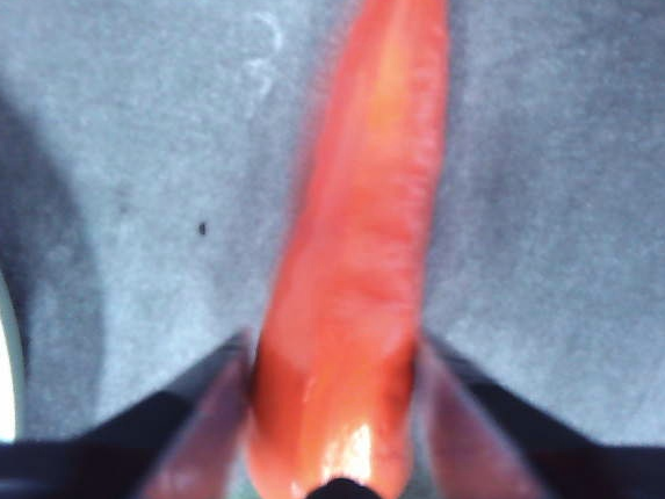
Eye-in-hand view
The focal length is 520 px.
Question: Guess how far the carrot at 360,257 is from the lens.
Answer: Approximately 4.6 inches.

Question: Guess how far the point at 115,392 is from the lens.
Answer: Approximately 4.1 inches.

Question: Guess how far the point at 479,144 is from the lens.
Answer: Approximately 5.5 inches.

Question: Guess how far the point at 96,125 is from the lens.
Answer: Approximately 6.0 inches.

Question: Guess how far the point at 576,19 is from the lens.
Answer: Approximately 5.3 inches.

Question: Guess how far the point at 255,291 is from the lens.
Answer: Approximately 6.0 inches.

